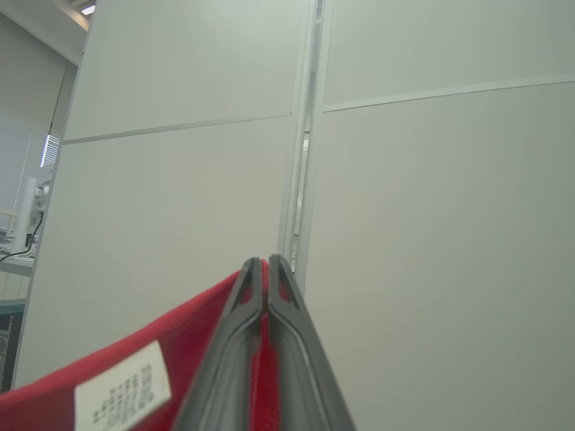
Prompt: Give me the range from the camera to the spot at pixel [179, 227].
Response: 65.8 cm

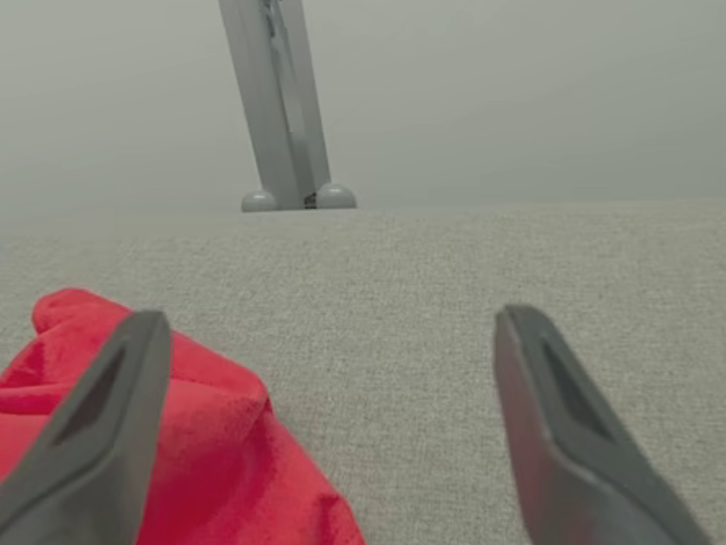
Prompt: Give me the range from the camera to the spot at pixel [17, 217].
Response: 87.9 cm

